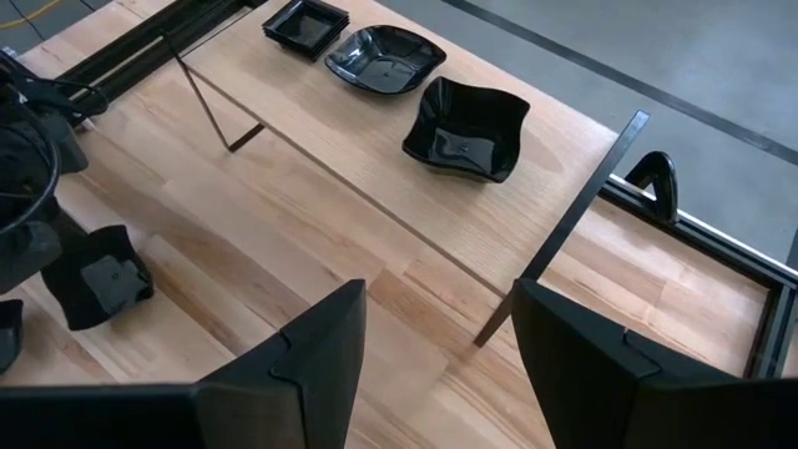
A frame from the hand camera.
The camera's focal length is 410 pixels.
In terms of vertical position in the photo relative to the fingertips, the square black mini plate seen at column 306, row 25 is further up.
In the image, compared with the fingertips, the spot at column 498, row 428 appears lower.
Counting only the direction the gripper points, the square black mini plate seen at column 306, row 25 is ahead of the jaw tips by 14in.
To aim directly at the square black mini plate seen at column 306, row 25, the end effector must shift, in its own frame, up.
